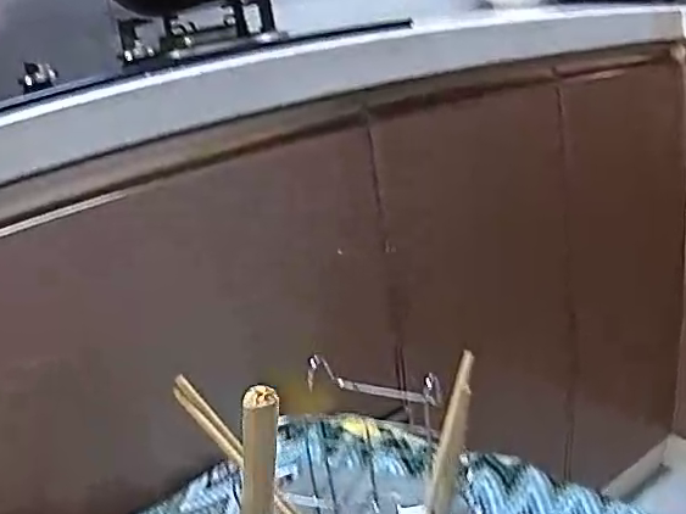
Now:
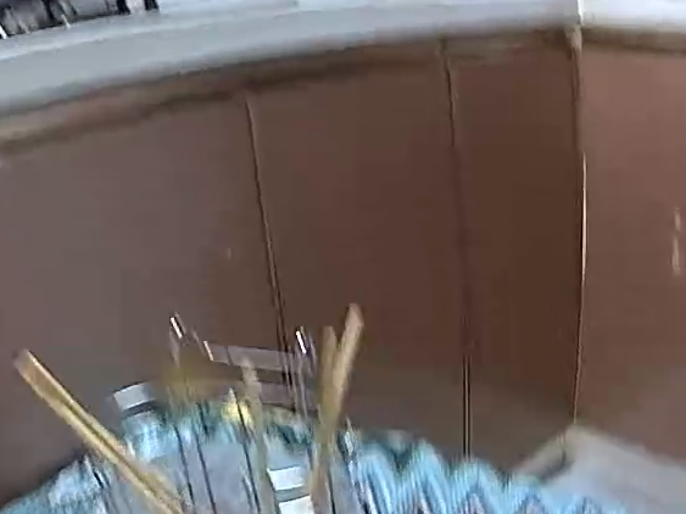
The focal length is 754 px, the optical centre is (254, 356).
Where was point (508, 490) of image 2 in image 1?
[607, 513]
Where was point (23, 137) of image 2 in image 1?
[158, 165]
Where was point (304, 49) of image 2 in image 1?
[422, 75]
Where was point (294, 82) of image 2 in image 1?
[413, 107]
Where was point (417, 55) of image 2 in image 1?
[529, 76]
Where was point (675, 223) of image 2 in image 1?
out of view
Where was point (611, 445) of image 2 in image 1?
out of view
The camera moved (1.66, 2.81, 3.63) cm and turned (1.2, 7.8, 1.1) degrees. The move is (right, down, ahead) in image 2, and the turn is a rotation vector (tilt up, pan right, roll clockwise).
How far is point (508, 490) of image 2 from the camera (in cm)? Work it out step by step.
In image 1: (607, 513)
Lens distortion: too large to triangulate
Depth ≈ 50.5 cm
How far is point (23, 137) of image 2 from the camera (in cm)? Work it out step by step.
In image 1: (158, 165)
Lens distortion: too large to triangulate
Depth ≈ 52.4 cm
